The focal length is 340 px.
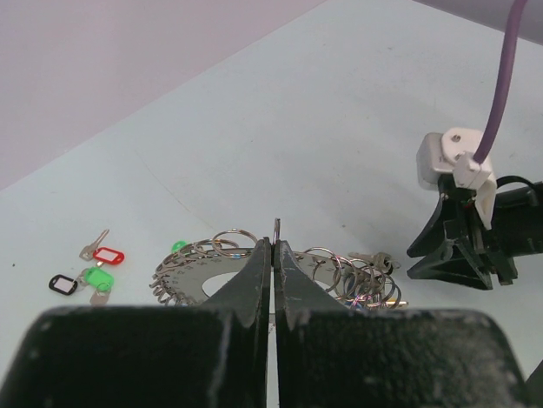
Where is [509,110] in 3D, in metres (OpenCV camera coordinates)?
(0.373, -0.146, 0.521)

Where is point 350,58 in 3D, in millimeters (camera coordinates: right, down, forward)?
(153, -280, 652)

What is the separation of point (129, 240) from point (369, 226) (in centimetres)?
34.1

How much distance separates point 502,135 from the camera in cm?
49.7

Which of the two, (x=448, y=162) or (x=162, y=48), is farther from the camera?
(x=162, y=48)

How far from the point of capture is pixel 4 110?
52.5 centimetres

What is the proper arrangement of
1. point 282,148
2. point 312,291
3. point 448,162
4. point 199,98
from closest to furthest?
point 312,291 → point 448,162 → point 282,148 → point 199,98

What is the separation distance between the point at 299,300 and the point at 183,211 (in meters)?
0.449

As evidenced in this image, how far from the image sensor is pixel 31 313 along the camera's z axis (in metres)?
0.451

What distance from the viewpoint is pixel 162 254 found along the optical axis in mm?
473

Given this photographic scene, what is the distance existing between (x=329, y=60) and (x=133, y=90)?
37.7cm

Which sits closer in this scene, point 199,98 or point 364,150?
point 364,150

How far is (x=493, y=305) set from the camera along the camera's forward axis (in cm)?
36.9

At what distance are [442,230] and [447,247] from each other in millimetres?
32

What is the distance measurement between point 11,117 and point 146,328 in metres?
0.658

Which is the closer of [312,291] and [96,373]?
[96,373]

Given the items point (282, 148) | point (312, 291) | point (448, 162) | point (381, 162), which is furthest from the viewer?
point (282, 148)

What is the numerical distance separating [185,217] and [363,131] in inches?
12.19

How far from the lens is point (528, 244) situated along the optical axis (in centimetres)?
27.3

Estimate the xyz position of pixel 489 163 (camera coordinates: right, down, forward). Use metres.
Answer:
(0.157, -0.029, 0.240)

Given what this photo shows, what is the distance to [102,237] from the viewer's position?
0.505 metres

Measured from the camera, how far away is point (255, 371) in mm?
60

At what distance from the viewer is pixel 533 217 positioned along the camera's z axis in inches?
10.54
